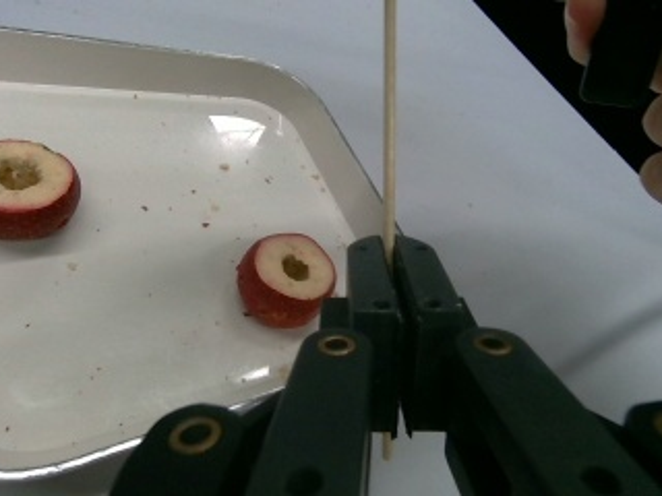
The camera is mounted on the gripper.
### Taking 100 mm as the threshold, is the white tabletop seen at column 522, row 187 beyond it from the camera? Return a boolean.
true

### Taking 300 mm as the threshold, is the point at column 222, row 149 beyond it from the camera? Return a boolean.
false

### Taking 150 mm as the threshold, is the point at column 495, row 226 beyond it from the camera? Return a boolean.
true

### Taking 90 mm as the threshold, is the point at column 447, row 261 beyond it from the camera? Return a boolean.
true

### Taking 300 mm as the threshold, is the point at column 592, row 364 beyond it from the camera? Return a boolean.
false

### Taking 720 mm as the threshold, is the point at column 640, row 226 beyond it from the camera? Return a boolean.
false

